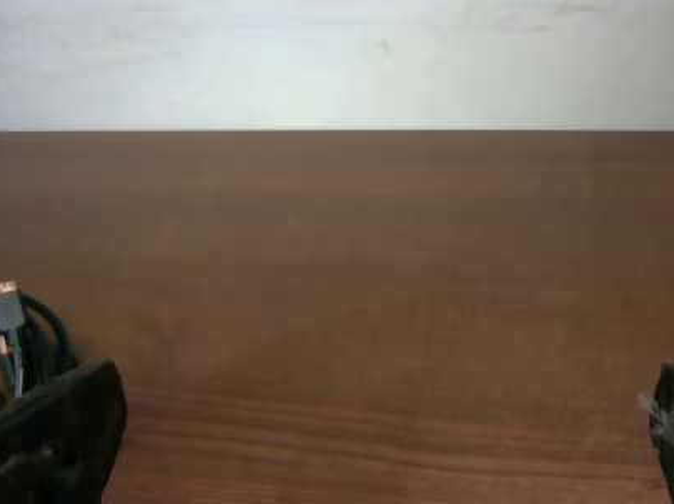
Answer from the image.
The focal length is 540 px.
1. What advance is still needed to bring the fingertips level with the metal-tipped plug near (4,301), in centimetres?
The gripper's remaining advance to be level with the metal-tipped plug near (4,301) is 16.4 cm.
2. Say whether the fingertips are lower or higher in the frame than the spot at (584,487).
In the frame, the fingertips appear higher than the spot at (584,487).
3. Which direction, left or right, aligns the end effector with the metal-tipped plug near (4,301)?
To grasp the metal-tipped plug near (4,301), the jaws have to slide left.
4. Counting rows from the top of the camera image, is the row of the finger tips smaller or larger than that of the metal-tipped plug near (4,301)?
The row number is larger for the finger tips.
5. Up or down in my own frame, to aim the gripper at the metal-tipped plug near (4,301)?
In the gripper's own frame, the vertical direction toward the metal-tipped plug near (4,301) is down.
